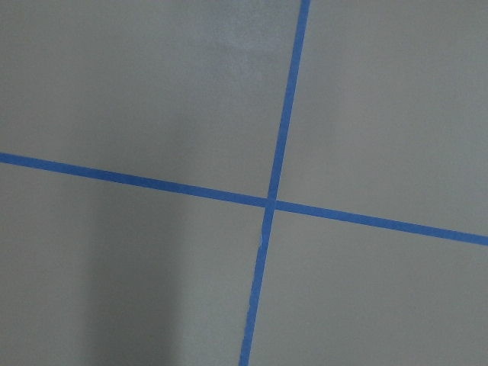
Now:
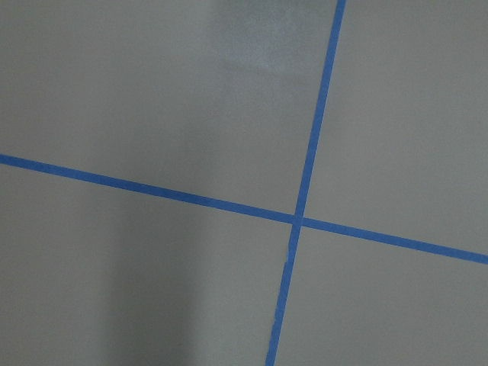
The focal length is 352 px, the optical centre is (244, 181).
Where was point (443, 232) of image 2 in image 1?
[420, 210]
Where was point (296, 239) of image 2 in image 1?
[270, 222]
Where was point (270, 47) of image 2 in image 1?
[237, 23]
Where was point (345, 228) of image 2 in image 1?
[319, 210]
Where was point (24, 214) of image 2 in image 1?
out of view
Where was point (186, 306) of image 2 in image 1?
[158, 296]
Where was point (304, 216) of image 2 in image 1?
[277, 199]
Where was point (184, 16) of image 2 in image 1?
out of view
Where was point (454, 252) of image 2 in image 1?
[432, 231]
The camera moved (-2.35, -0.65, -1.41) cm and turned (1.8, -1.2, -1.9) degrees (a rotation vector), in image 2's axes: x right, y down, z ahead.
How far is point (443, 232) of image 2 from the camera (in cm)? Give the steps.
In image 1: (420, 210)
Lens distortion: small
Corrected for the turn = (420, 210) rotated by (-1.8, 1.2, 1.9) degrees = (429, 228)
Disparity in x = 429 - 443 = -14 px
Pixels from centre = 429 - 244 = 185 px
Depth = (focal length * move right - pixels from centre * move ahead) / disparity = (352 * (-2.35) - 185 * (-1.41)) / (-14) = (-827.2 - (-260.85)) / (-14) = -566.35 / (-14) = 40.5 cm
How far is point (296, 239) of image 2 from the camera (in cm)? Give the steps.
In image 1: (270, 222)
Lens distortion: small
Corrected for the turn = (270, 222) rotated by (-1.8, 1.2, 1.9) degrees = (276, 234)
Disparity in x = 276 - 296 = -20 px
Pixels from centre = 276 - 244 = 32 px
Depth = (focal length * move right - pixels from centre * move ahead) / disparity = (352 * (-2.35) - 32 * (-1.41)) / (-20) = (-827.2 - (-45.12)) / (-20) = -782.08 / (-20) = 39.1 cm
